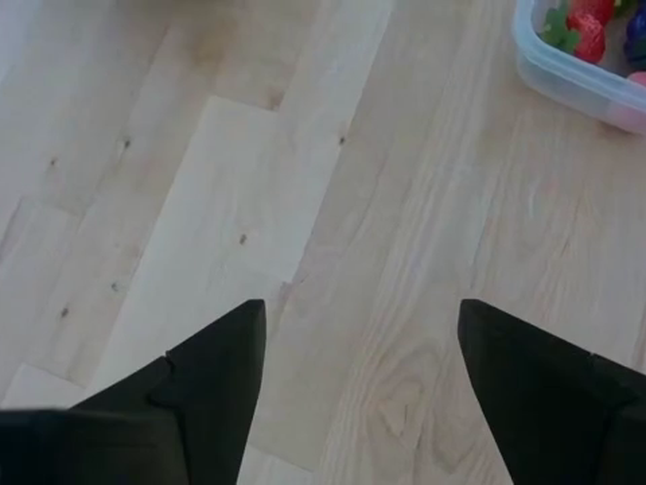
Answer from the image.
Input: I want the one farther from the camera, pixel 489,377 or pixel 310,77.
Output: pixel 310,77
Input: For this image, determine the depth of pixel 59,156.
Output: 28.3 centimeters
Input: Depth estimate for pixel 508,100, please.
Output: 26.0 centimeters
Input: need distance pixel 14,142 to pixel 245,53
Output: 16.4 centimeters
Input: Which is the far one, pixel 14,142 or pixel 534,257?
Output: pixel 14,142
Input: Report the depth value at pixel 245,53.
Output: 28.3 centimeters
